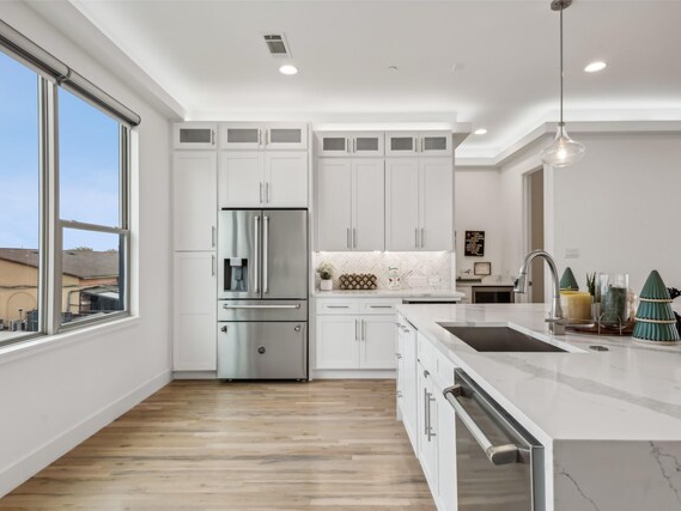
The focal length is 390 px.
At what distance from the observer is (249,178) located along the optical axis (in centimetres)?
418

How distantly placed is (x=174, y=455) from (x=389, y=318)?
2346 millimetres

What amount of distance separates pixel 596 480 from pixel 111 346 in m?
3.29

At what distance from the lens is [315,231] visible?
4.43 m

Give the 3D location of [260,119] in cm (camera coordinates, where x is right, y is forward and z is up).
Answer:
(-92, 452, 157)

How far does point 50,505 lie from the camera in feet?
6.65

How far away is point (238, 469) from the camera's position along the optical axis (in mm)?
2360

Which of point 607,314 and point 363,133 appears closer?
point 607,314

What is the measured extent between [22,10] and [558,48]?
3.72 meters

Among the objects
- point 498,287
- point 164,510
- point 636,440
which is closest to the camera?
point 636,440

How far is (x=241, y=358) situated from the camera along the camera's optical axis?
4.06 meters

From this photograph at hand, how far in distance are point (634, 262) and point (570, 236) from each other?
794mm

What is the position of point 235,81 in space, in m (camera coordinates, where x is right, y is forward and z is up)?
(-1.02, 3.81, 1.68)

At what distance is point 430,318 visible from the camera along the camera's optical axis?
7.41 ft

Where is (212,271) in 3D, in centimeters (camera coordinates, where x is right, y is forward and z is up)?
(-135, 413, -16)

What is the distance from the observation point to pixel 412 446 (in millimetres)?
2541

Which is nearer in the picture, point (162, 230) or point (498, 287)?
point (162, 230)

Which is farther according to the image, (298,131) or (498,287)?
(498,287)

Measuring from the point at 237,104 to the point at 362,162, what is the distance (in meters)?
1.52

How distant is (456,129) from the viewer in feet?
14.6

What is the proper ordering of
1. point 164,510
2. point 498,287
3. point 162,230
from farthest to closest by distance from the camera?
1. point 498,287
2. point 162,230
3. point 164,510

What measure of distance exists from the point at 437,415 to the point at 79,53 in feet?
10.7

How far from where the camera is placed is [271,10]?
2.70 meters
